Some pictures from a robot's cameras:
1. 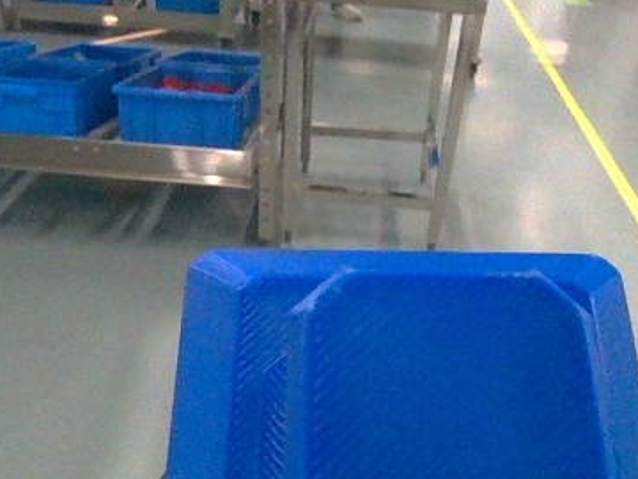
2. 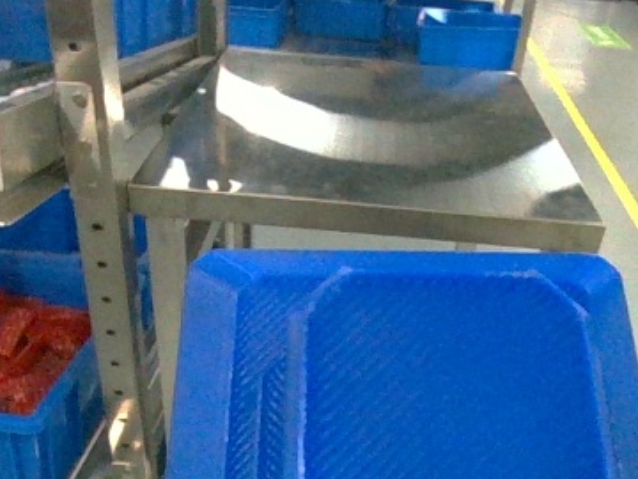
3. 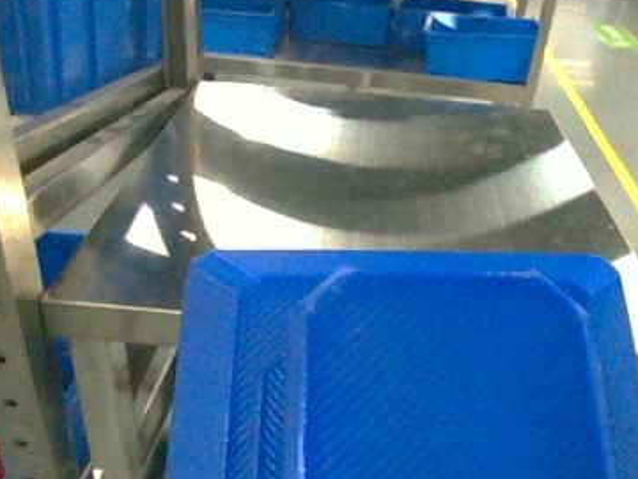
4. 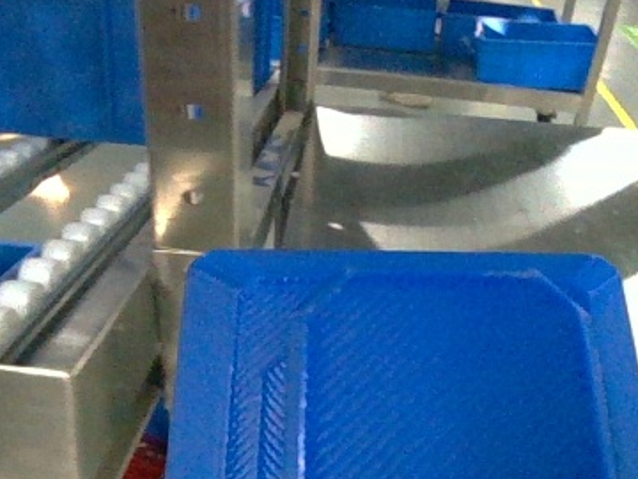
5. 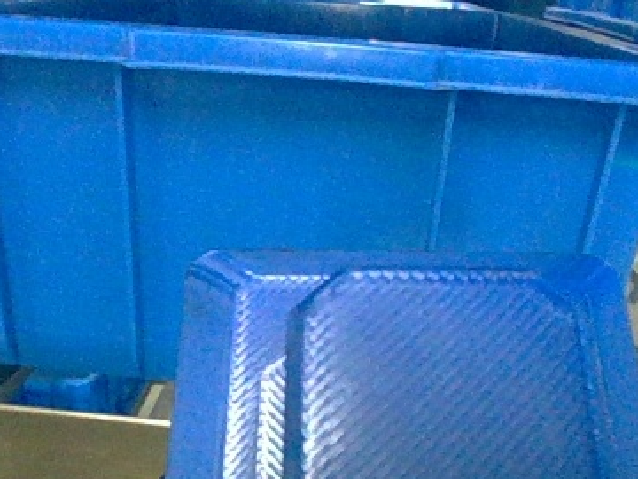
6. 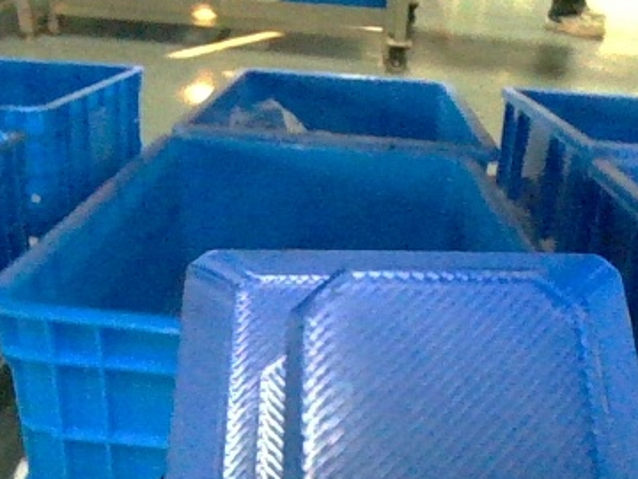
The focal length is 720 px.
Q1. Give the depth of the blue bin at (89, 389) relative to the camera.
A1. About 370 millimeters.

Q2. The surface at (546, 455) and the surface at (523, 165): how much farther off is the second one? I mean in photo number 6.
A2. About 990 millimeters.

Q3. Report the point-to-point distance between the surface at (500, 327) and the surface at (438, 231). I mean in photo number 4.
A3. About 680 millimeters.

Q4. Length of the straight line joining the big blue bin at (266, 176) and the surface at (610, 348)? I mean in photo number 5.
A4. About 240 millimeters.

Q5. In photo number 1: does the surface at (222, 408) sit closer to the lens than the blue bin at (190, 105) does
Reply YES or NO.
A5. YES.

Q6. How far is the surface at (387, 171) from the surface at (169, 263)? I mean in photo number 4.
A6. About 489 millimeters.

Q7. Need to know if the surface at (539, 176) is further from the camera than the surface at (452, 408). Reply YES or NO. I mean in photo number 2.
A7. YES.

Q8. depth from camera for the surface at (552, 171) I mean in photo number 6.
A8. About 895 millimeters.

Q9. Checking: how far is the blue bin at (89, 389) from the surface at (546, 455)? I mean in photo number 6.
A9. About 346 millimeters.

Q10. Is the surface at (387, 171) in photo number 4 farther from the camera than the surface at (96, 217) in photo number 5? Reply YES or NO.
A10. YES.

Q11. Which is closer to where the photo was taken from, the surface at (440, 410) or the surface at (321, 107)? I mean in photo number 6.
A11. The surface at (440, 410).

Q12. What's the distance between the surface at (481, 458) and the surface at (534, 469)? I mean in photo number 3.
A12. About 5 millimeters.

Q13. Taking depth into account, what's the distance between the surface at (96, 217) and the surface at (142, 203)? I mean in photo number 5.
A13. About 23 millimeters.

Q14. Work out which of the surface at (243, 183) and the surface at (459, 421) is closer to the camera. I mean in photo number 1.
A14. The surface at (459, 421).

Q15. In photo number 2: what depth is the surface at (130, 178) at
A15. About 865 millimeters.

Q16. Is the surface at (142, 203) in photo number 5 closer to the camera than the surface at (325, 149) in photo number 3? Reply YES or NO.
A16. YES.

